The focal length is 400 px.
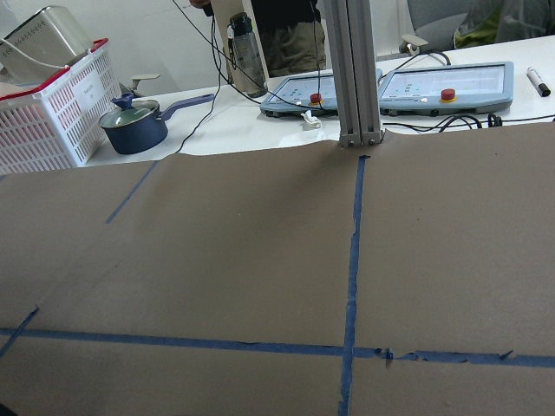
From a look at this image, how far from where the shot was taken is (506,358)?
0.33m

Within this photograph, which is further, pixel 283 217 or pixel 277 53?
pixel 277 53

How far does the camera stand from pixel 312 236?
50.9cm

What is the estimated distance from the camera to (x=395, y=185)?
1.822 ft

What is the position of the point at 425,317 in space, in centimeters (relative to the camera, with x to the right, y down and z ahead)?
(13.9, 10.5, 38.0)

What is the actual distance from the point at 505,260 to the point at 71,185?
744 mm

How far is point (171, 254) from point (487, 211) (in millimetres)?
404

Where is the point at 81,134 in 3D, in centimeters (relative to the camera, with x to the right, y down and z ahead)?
(-53.3, -19.5, 108.2)

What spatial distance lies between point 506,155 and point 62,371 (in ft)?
2.00

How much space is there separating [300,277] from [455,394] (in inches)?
7.58

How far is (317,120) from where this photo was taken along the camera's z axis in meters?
0.98

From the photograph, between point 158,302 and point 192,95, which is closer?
point 158,302

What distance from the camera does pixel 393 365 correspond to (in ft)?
1.15

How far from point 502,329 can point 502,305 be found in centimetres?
2.7

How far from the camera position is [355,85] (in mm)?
590

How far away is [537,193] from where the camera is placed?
1.578 feet

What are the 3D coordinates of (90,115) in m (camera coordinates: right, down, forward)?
(-0.535, -0.259, 1.141)

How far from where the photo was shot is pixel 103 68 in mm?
1245

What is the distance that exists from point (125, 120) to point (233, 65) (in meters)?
0.37

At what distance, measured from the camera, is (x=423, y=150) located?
23.97 inches

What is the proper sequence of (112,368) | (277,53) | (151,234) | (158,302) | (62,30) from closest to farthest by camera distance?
(112,368), (158,302), (151,234), (62,30), (277,53)

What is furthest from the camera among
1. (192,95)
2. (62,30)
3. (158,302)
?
(192,95)

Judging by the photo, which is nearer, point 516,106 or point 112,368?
point 112,368
